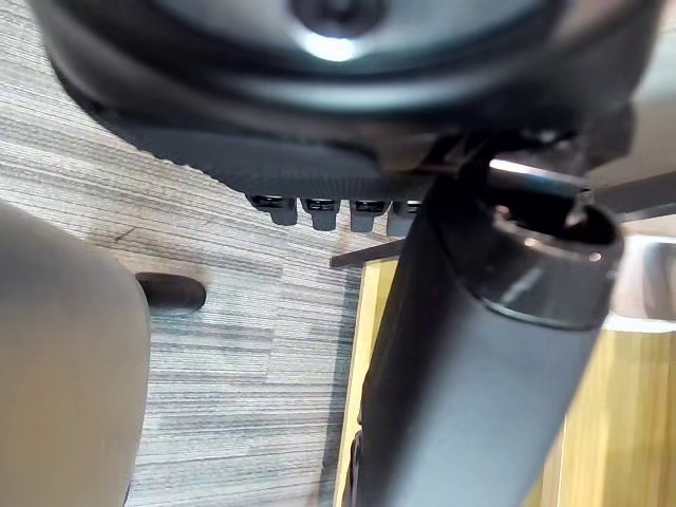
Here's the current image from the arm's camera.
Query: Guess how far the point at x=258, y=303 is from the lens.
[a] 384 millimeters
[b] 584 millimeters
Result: b
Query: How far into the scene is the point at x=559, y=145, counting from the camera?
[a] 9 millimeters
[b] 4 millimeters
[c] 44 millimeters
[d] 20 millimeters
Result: c
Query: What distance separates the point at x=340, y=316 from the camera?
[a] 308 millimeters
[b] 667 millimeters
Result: b
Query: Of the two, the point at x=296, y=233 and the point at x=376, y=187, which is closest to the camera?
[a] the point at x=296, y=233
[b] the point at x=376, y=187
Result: b
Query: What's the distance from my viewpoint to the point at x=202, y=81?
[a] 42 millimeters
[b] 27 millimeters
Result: a
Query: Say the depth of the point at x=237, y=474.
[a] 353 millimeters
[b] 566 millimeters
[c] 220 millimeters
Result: b
